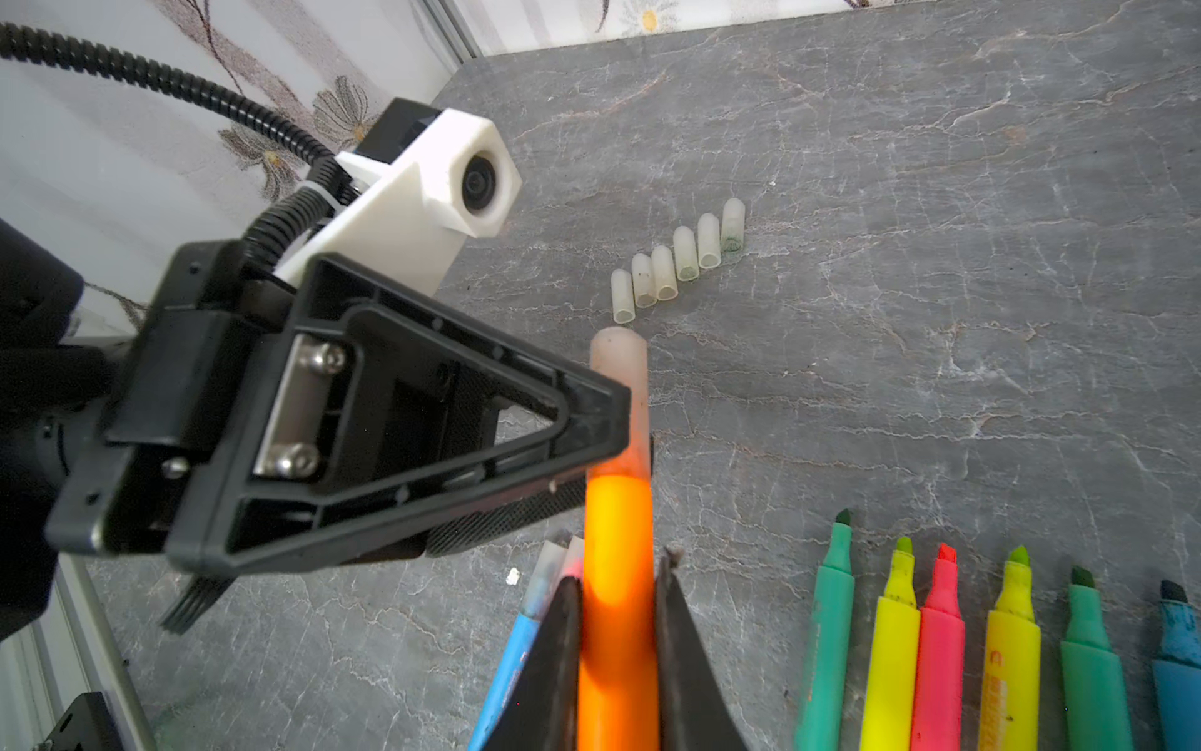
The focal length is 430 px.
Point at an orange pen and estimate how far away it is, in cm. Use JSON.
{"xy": [619, 668], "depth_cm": 7.2}
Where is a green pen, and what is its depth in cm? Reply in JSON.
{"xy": [819, 721], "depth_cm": 16.5}
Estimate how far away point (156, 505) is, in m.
0.087
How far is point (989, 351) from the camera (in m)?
0.214
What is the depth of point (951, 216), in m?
0.253
